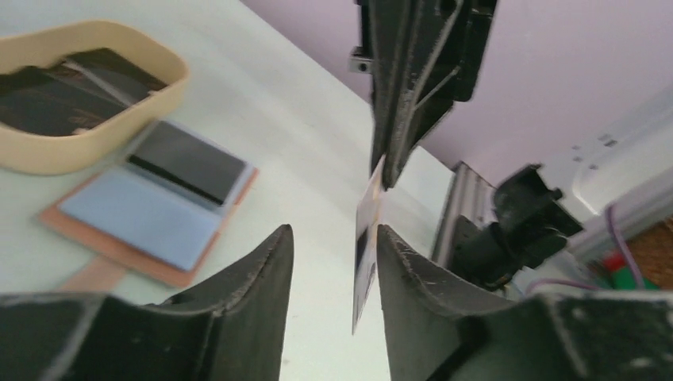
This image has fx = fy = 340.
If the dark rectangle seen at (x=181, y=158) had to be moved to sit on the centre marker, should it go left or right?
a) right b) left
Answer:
a
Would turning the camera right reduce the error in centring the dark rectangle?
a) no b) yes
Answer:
a
